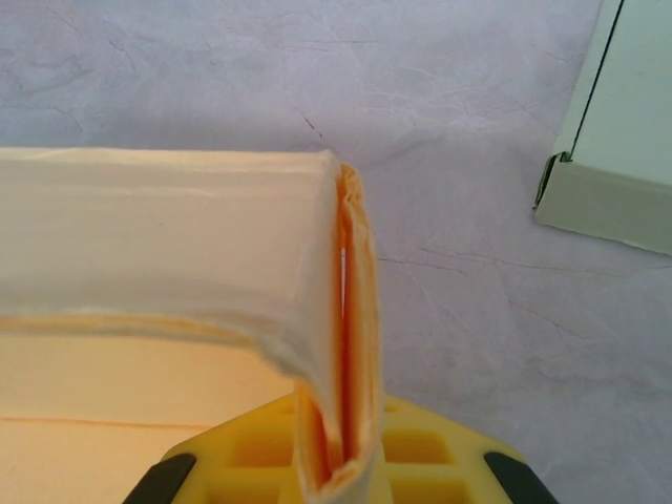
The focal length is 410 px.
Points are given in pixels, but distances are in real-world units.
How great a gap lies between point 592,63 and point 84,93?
11.87 inches

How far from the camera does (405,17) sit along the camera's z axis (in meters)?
0.228

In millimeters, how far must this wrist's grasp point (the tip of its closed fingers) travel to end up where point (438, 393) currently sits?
71

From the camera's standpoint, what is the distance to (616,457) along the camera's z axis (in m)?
0.129

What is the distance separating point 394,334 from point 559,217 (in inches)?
3.00

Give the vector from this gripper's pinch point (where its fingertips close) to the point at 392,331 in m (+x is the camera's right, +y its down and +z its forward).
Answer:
(0.023, -0.004, 0.071)

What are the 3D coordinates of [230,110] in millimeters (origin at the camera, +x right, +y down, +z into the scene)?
(-58, -82, 237)

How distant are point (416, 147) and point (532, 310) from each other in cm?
8.9

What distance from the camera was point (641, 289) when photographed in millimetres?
145

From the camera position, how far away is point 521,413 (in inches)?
5.53

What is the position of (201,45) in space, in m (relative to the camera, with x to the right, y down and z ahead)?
(-0.085, -0.136, 0.269)

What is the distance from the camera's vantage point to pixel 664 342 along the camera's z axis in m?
0.137

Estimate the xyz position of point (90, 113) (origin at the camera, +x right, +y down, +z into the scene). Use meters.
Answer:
(-0.160, -0.093, 0.273)

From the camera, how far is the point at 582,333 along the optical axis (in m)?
0.145

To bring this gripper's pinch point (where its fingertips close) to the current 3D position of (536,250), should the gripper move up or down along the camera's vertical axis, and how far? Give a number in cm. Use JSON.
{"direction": "up", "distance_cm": 3.6}

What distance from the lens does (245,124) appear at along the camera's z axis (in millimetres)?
230

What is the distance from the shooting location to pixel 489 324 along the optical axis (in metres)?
0.154

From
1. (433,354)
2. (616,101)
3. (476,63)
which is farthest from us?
(476,63)

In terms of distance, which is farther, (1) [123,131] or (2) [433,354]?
(1) [123,131]

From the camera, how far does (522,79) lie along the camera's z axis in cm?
19.2

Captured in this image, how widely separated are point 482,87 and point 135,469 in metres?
0.213

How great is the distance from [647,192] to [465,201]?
2.58 inches

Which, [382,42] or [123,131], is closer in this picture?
[382,42]

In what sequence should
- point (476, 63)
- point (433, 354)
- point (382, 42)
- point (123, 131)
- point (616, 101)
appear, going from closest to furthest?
point (616, 101) → point (433, 354) → point (476, 63) → point (382, 42) → point (123, 131)

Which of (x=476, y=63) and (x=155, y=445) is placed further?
(x=476, y=63)

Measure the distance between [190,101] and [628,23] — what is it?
21.8 centimetres

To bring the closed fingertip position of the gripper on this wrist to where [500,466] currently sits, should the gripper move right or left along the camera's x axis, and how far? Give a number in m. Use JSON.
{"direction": "right", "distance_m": 0.023}
